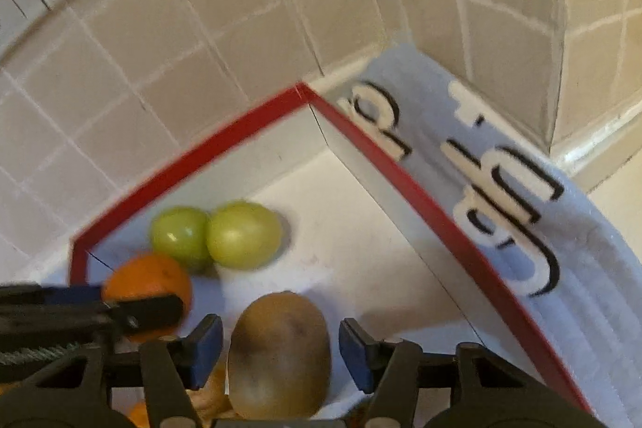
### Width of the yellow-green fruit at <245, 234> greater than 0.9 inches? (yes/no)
Yes.

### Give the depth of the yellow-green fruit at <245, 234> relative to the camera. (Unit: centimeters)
21.2 centimeters.

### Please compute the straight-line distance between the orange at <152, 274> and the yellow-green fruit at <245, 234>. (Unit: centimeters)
6.1 centimeters.

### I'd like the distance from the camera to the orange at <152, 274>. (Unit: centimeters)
19.0 centimeters.

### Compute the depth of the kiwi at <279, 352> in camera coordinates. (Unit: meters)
0.114 meters.

